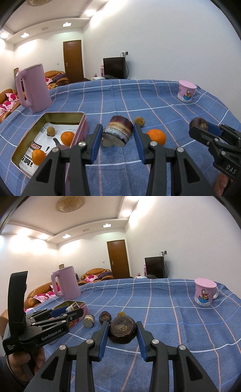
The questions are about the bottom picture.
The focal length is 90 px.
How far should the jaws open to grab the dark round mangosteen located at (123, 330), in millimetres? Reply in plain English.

The dark round mangosteen located at (123, 330) is approximately 34 millimetres in width.

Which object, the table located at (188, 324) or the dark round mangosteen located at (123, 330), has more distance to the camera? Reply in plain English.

Between the table located at (188, 324) and the dark round mangosteen located at (123, 330), the greater distance from the camera belongs to the table.

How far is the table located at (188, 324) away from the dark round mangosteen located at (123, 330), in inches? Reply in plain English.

The distance from the table located at (188, 324) to the dark round mangosteen located at (123, 330) is 7.8 inches.

